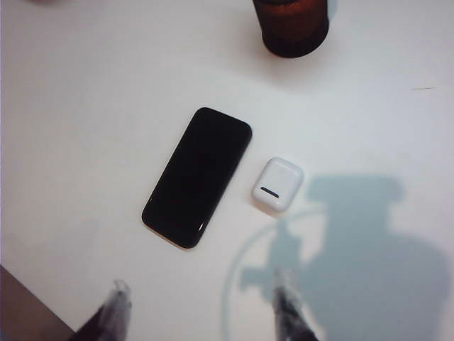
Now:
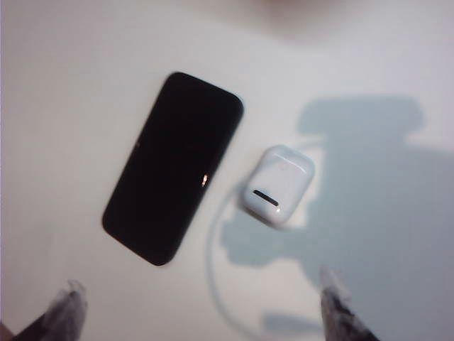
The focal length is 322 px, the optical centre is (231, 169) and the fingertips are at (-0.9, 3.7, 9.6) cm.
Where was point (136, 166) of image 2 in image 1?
[172, 172]
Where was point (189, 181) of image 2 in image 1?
[212, 184]
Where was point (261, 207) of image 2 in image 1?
[266, 199]
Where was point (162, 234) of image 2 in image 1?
[191, 223]
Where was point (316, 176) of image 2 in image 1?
[305, 180]
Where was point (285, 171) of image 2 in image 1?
[283, 173]
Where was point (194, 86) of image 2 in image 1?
[217, 117]
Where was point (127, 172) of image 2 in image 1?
[165, 176]
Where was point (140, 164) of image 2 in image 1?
[175, 171]
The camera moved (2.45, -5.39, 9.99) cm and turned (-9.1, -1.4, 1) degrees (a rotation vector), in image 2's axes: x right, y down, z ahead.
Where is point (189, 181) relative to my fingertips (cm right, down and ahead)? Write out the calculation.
Same point in image 1: (212, 184)
Lens distortion: small
Corrected for the turn = (212, 184) rotated by (9.1, 1.4, -1) degrees = (220, 133)
Shift in y = 133 - 181 = -48 px
Pixels from centre = 133 - 169 = -36 px
Depth = (focal length · move down - pixels from centre · move ahead) / shift = (322 · (-5.39) - (-36) · 9.99) / (-48) = (-1735.58 - (-359.64)) / (-48) = -1375.94 / (-48) = 28.7 cm
Right of the camera = (x - centre x) · depth / focal length = (189 - 231) · 28.7 / 322 = -3.7 cm
Down from the camera = (y - centre y) · depth / focal length = (181 - 169) · 28.7 / 322 = 1.1 cm
From the fingertips = (right, down, depth) - fingertips = (-3.7, 1.1, 28.7) - (-0.9, 3.7, 9.6) = (-2.8, -2.6, 19.1) cm
Between the fingers? no
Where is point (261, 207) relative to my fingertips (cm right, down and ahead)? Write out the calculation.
Same point in image 1: (266, 199)
Lens distortion: small
Corrected for the turn = (266, 199) rotated by (9.1, 1.4, -1) degrees = (274, 147)
Shift in y = 147 - 207 = -60 px
Pixels from centre = 147 - 169 = -22 px
Depth = (focal length · move down - pixels from centre · move ahead) / shift = (322 · (-5.39) - (-22) · 9.99) / (-60) = (-1735.58 - (-219.78)) / (-60) = -1515.8 / (-60) = 25.3 cm
Right of the camera = (x - centre x) · depth / focal length = (261 - 231) · 25.3 / 322 = 2.4 cm
Down from the camera = (y - centre y) · depth / focal length = (207 - 169) · 25.3 / 322 = 3.0 cm
From the fingertips = (right, down, depth) - fingertips = (2.4, 3.0, 25.3) - (-0.9, 3.7, 9.6) = (3.3, -0.7, 15.7) cm
Between the fingers? no
